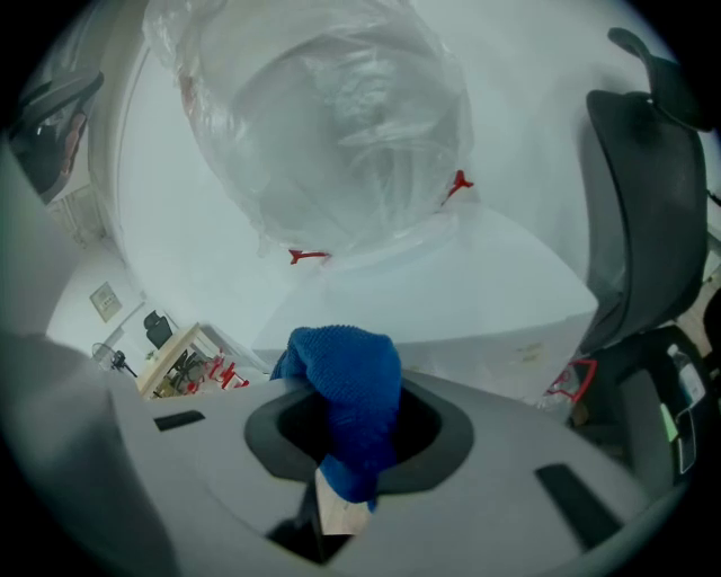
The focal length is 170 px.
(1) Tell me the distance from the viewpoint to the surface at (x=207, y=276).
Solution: 615 mm.
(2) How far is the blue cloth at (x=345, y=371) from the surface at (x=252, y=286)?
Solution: 602 mm.
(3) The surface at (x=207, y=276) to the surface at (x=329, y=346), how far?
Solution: 869 mm.
